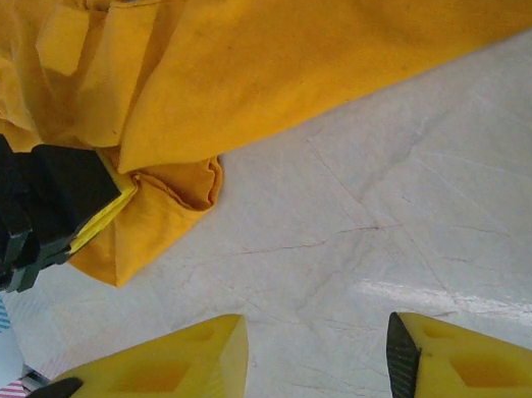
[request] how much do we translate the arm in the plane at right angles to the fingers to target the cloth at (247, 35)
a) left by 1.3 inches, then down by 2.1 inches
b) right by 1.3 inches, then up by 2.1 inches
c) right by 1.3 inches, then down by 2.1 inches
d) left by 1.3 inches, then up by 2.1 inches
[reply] d)
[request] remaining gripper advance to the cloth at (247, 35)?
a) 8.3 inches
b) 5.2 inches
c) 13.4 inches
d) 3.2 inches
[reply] b)
